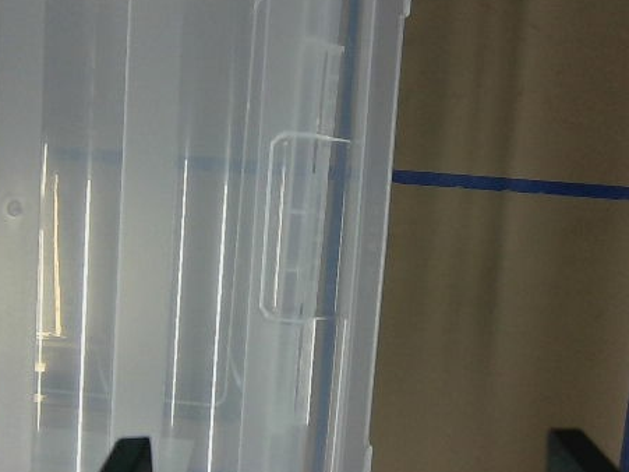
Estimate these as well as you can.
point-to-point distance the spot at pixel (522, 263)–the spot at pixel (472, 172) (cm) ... 7.8
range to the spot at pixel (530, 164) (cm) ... 47.3
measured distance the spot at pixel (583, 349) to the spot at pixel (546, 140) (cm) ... 16.0
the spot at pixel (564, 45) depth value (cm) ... 46.1
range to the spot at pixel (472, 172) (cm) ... 47.3
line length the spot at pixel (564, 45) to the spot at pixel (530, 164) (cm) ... 8.8
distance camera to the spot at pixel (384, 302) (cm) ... 48.4
